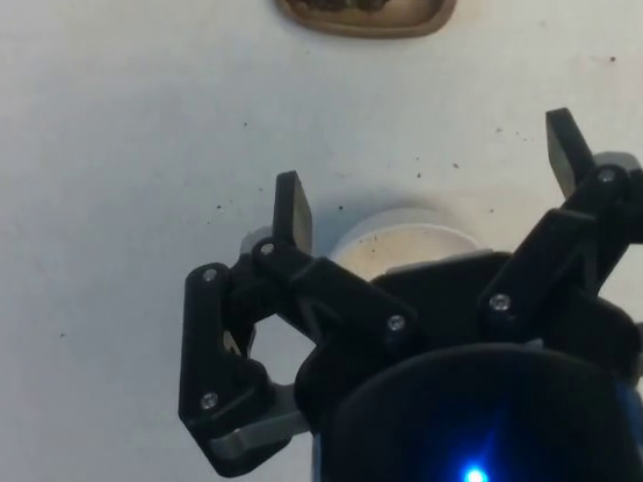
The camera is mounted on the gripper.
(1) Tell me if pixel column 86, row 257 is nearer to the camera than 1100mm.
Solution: yes
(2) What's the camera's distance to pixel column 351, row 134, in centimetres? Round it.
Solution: around 43cm
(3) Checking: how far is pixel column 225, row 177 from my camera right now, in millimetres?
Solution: around 446mm
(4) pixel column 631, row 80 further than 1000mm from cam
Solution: no
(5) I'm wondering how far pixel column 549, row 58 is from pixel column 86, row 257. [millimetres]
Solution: around 320mm
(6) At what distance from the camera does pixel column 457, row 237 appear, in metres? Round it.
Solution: around 0.43m
